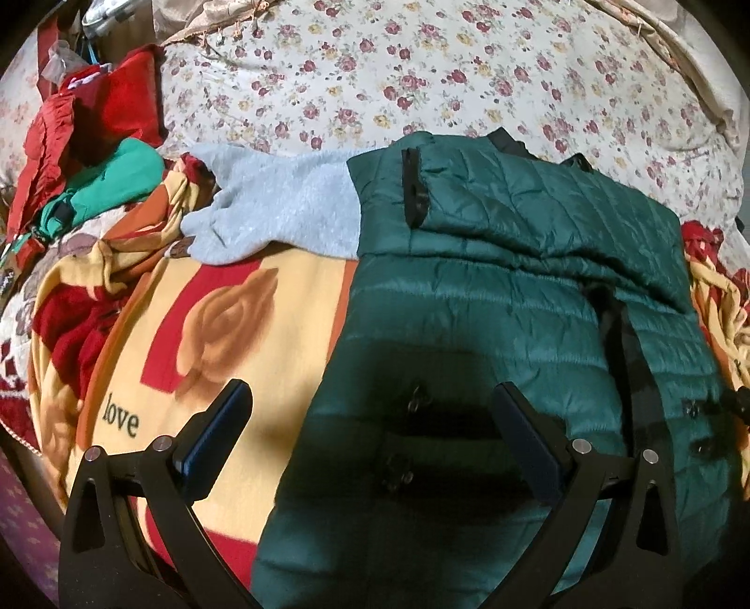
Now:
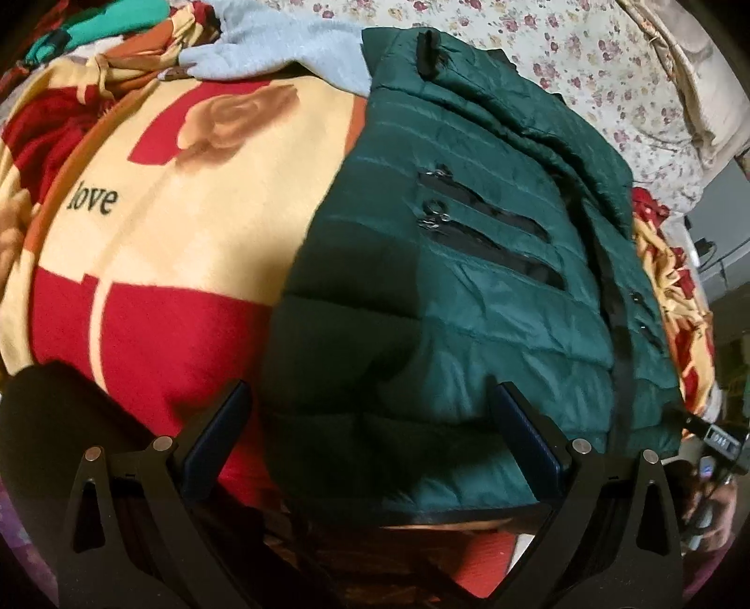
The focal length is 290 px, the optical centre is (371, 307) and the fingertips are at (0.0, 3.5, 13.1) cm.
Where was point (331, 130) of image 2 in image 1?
[311, 343]
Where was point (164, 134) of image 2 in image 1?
[166, 352]
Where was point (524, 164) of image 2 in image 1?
[544, 305]
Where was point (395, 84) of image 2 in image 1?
[379, 247]
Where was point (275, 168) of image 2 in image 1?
[259, 410]
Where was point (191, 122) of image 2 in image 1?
[187, 338]
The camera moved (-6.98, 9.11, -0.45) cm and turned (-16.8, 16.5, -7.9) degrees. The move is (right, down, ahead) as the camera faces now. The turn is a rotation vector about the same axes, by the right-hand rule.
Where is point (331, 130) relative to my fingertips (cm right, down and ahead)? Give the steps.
Match in image 1: (311, 343)
Lens distortion: large, but it has little effect on this depth
With the camera's turn undone = (311, 343) rotated by (16.8, -16.5, 7.9) degrees = (215, 240)
Shift in x = 215 − 331 = -116 px
Pixels from centre = 215 − 371 = -156 px
Depth = (focal length × move right − pixels from centre × move ahead) / shift = (290 × (-6.98) − (-156) × (-0.45)) / (-116) = (-2024.2 − 70.2) / (-116) = -2094.4 / (-116) = 18.1 cm
Right of the camera ≈ -2.9 cm
Down from the camera ≈ -12.9 cm
From the fingertips = (right, down, depth) − fingertips = (-2.9, -12.9, 18.1) − (0.0, 3.5, 13.1) = (-2.9, -16.4, 5.0) cm
Between the fingers? no
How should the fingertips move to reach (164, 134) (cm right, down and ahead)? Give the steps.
Match in image 1: (166, 352)
Lens distortion: too large to triangulate
Estimated depth ≈ 14.8 cm
Right of the camera ≈ -15.7 cm
Down from the camera ≈ -13.2 cm
From the fingertips = (right, down, depth) − fingertips = (-15.7, -13.2, 14.8) − (0.0, 3.5, 13.1) = (-15.7, -16.7, 1.7) cm
Between the fingers? no
